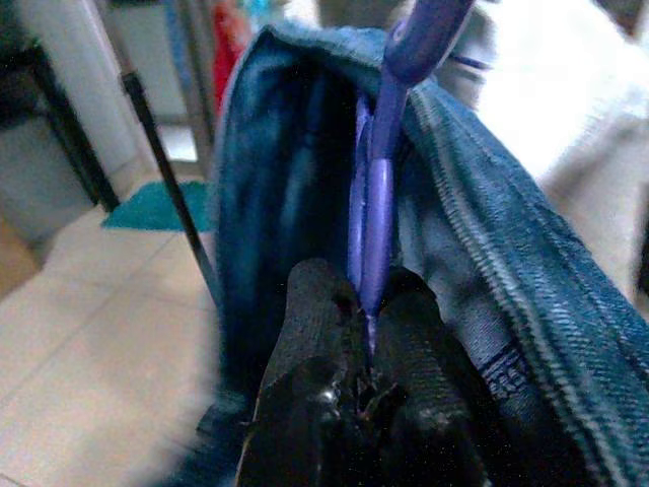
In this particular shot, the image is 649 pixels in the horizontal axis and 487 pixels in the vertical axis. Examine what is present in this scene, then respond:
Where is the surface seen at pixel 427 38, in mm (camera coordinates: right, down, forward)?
(15, -30, 60)

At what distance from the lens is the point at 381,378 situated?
0.06 meters

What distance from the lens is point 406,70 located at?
0.07 metres

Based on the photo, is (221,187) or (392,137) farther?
(221,187)

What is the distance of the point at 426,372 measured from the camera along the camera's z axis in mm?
59

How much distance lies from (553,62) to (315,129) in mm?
265

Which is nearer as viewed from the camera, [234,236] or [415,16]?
[415,16]

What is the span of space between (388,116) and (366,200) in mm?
17

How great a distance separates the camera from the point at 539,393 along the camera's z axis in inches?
2.56

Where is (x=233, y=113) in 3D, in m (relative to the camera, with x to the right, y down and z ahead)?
(-0.030, -0.042, 0.138)

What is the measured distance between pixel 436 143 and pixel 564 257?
0.111 ft

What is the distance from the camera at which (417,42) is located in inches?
2.44

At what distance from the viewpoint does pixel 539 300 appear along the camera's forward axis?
68mm

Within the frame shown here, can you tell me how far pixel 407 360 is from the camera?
0.06m

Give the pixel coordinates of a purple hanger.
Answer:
(380, 194)

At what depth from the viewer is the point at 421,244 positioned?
10.6cm

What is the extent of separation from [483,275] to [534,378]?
19 millimetres
